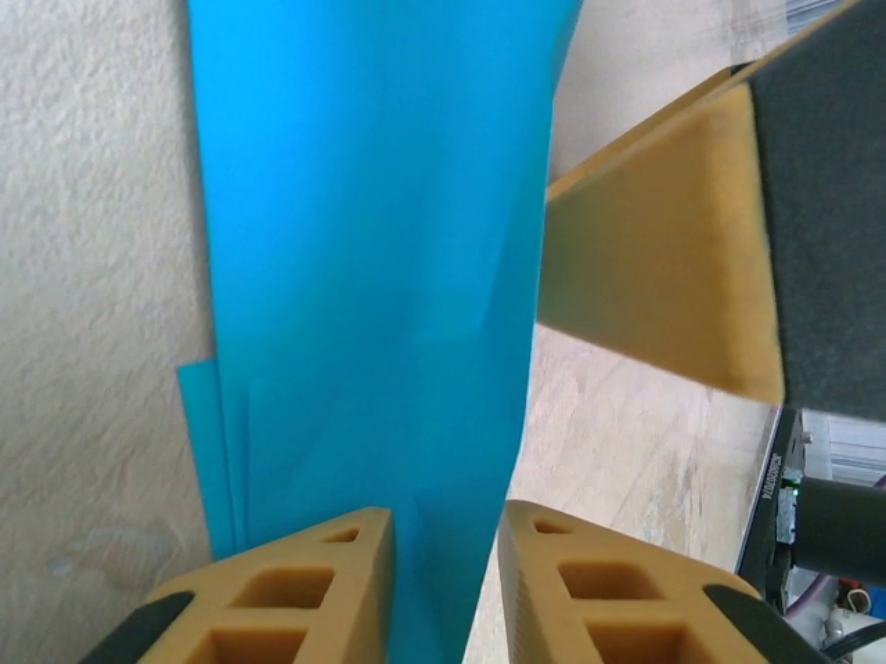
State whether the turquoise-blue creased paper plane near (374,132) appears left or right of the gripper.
Left for the turquoise-blue creased paper plane near (374,132).
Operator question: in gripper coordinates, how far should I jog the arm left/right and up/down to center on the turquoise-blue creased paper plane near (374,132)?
Move 12 mm to the left and 61 mm up.
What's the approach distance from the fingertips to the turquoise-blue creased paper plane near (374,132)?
About 31 mm, forward only.
